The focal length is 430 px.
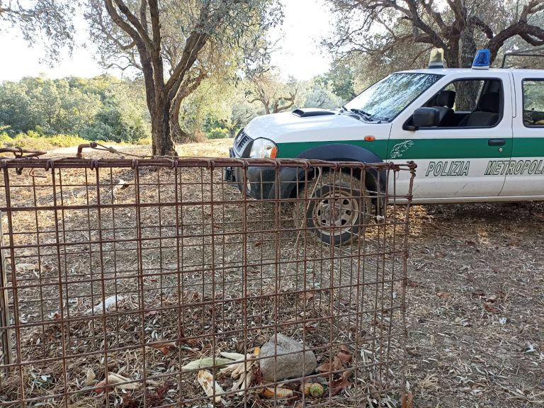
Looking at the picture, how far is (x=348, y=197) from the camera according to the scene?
2137mm

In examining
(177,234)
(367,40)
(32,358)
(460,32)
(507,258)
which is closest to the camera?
(177,234)

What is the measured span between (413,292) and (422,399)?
152 cm

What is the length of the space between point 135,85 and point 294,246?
48.9 feet

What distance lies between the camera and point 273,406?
218 centimetres

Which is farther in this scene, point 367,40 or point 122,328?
point 367,40

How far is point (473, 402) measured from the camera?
8.02ft

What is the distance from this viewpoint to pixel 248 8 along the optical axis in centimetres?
866

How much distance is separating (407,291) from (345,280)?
1.91 ft

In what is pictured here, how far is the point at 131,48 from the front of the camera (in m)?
13.5

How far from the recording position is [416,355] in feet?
9.45

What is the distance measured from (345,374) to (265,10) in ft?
27.5

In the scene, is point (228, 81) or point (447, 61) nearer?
point (447, 61)

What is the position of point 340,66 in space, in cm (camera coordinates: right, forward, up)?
(199, 1256, 399)

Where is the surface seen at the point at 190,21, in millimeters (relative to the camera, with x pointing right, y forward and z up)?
(-1754, 9242, 3911)

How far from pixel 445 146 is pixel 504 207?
9.07 ft

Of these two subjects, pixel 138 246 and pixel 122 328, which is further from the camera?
pixel 122 328

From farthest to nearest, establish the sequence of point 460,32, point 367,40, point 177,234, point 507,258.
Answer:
point 367,40 → point 460,32 → point 507,258 → point 177,234

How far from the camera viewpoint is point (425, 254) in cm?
481

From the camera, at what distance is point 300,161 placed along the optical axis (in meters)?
2.18

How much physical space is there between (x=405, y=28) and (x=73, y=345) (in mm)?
12539

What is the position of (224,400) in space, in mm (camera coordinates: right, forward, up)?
(-253, 2285, -1042)

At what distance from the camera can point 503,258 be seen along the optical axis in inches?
189
